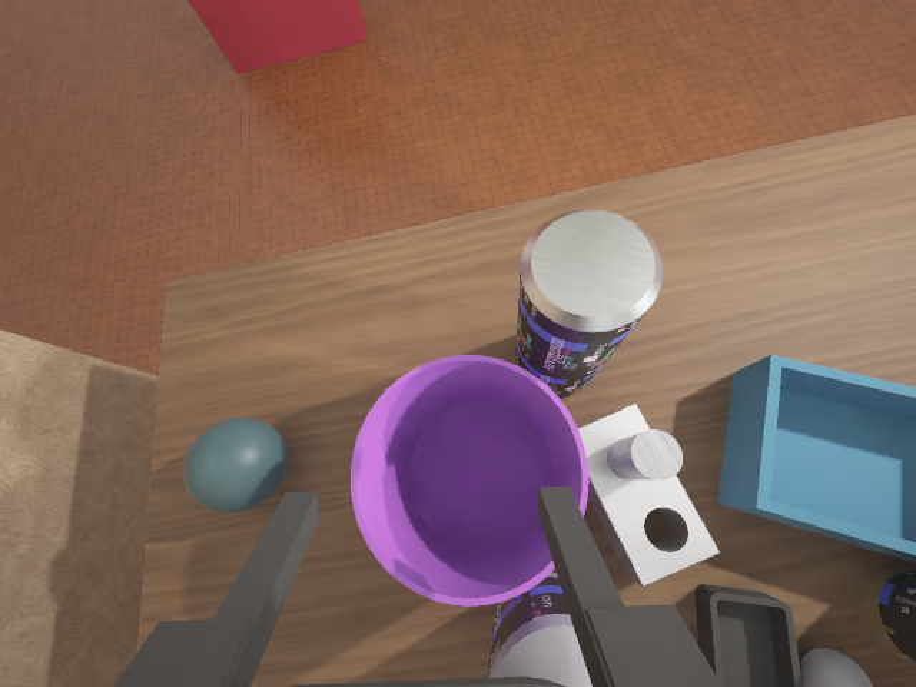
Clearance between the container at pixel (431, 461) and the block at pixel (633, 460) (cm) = 0.7
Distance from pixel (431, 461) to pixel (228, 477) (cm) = 11.6
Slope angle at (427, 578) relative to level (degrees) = 90
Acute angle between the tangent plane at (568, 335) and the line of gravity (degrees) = 1
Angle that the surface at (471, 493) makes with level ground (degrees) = 0
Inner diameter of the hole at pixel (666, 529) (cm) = 2.2
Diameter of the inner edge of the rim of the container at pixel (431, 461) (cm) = 9.5
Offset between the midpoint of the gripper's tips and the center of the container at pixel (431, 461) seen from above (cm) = 1.4
